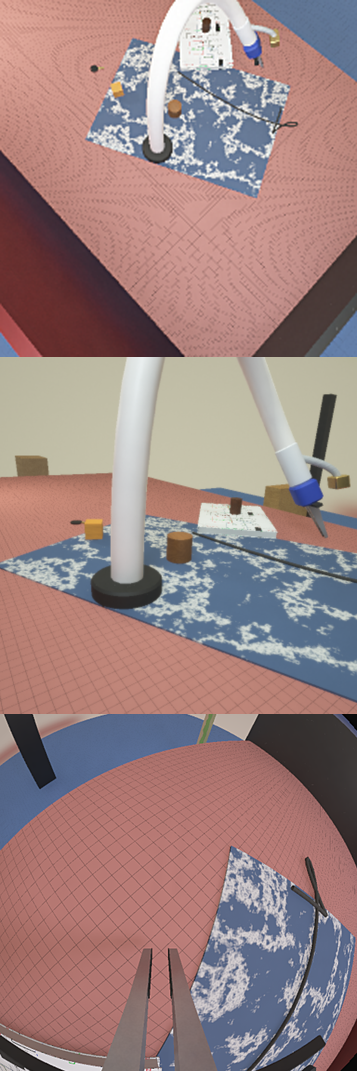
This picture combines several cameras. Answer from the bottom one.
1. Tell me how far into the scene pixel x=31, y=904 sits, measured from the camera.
8.6 cm.
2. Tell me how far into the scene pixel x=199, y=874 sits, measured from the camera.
12.4 cm.
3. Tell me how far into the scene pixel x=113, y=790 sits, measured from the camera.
12.7 cm.
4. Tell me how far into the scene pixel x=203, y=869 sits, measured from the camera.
12.6 cm.
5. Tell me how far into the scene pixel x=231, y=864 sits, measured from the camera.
13.1 cm.
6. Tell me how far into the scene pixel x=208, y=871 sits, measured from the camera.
12.7 cm.
